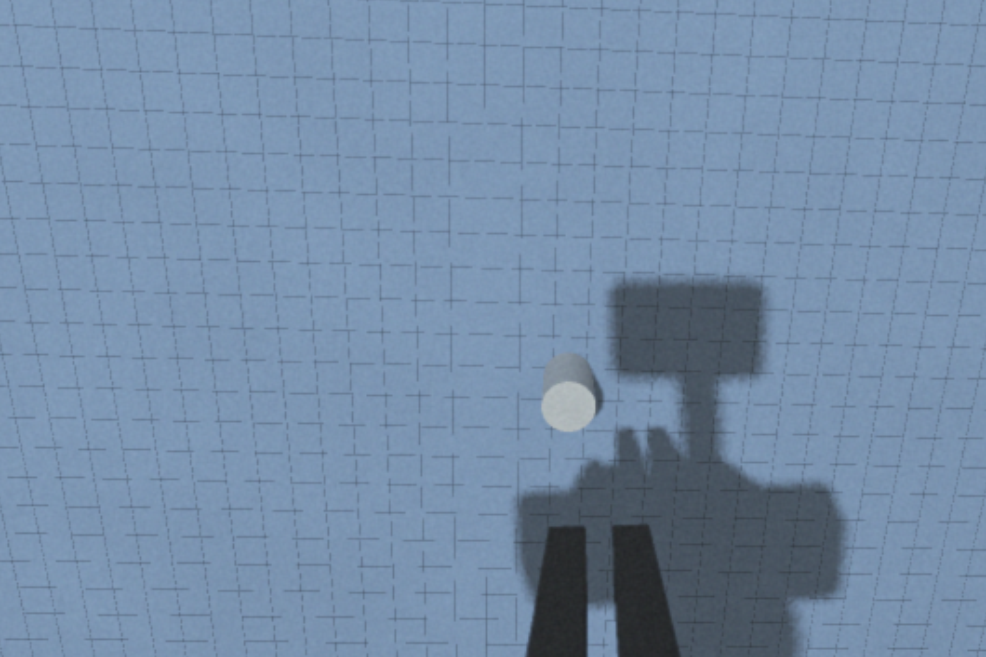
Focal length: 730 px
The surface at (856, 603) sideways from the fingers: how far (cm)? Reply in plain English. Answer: Seen from the wrist camera, the surface at (856, 603) is offset from the fingertips by 11.7 cm right.
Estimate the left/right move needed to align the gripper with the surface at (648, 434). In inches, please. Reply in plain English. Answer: The sideways correction needed to align the end effector with the surface at (648, 434) is 0.9 in right.
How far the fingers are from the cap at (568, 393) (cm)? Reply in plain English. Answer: From the end effector fingertips to the cap at (568, 393) it is 11.9 cm.
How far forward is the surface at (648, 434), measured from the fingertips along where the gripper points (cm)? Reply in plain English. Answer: Looking down the gripper's axis, the fingertips are behind the surface at (648, 434) by 14.9 cm.
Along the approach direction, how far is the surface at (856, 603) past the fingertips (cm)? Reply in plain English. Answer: The fingertips would come level with the surface at (856, 603) after a forward move of 15.1 cm.
